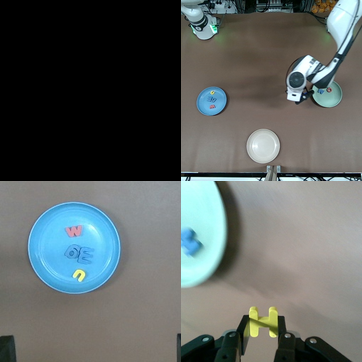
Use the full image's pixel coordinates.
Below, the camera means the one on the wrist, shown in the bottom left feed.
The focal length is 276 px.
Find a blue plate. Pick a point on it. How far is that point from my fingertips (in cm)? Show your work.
Where the fingertips would meet: pixel (96, 338), depth ≈ 16.4 cm
Blue plate: pixel (46, 259), depth ≈ 60.8 cm
Ahead = object depth - fingertip depth = 60.8 - 16.4 = 44.4 cm
Right of the fingertips ≈ -14.1 cm
Down from the fingertips ≈ -1.3 cm
Distance = sqrt(ahead^2 + right^2 + down^2) = sqrt(44.4^2 + (-14.1)^2 + (-1.3)^2) = 46.6 cm
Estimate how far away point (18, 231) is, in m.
0.610
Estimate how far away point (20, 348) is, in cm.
62.9
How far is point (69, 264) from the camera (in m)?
0.612
